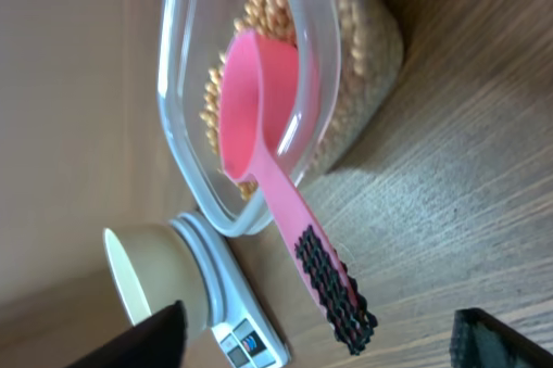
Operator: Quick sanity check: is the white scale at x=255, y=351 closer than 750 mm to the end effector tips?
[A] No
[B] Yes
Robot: B
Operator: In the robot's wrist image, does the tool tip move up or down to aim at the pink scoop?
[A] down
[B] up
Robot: B
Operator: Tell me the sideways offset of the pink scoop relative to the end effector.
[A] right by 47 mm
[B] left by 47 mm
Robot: B
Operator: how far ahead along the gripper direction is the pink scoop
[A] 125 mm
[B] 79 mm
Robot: A
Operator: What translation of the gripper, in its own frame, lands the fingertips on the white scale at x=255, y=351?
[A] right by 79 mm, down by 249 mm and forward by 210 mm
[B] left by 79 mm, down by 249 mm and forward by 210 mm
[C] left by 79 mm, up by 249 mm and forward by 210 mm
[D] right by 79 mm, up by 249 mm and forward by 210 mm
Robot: B
